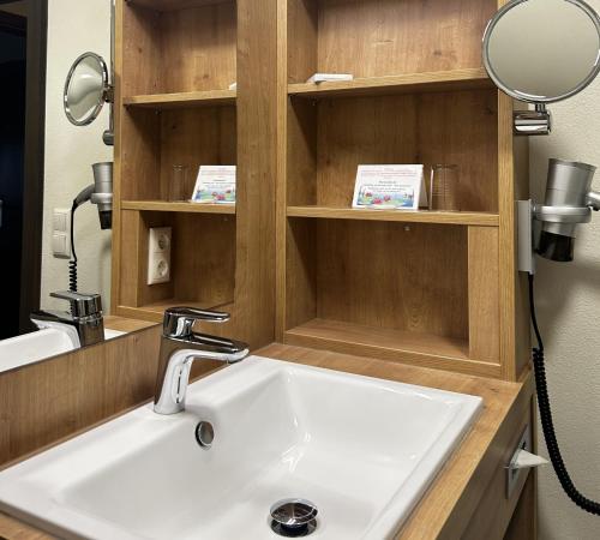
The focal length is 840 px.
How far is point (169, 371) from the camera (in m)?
1.331
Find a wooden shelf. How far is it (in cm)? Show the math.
Position in the image: (390, 345)
Opposite edges: (287, 330), (498, 366)
Apparent span = √((498 - 287)² + (366 - 330)²) = 214 px
Actual span ≈ 43.1 cm
Depth = focal length · actual span / apparent span = 840 · 43.1 / 214 = 169.2 cm
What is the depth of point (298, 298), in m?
1.802
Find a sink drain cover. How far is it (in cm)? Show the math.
Position in the image: (293, 517)
Opposite edges: (271, 517), (316, 516)
Apparent span = √((316 - 271)² + (517 - 516)²) = 45 px
Actual span ≈ 6.8 cm
Depth = focal length · actual span / apparent span = 840 · 6.8 / 45 = 126.9 cm
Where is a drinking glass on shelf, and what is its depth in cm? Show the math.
Position in the image: (444, 189)
Opposite edges: (444, 165), (445, 210)
Apparent span = √((445 - 444)² + (210 - 165)²) = 45 px
Actual span ≈ 9.2 cm
Depth = focal length · actual span / apparent span = 840 · 9.2 / 45 = 171.7 cm
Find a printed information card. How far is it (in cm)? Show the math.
Position in the image: (390, 187)
Opposite edges: (354, 189), (424, 186)
Apparent span = √((424 - 354)² + (189 - 186)²) = 70 px
Actual span ≈ 13.9 cm
Depth = focal length · actual span / apparent span = 840 · 13.9 / 70 = 166.8 cm
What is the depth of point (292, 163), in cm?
174.9
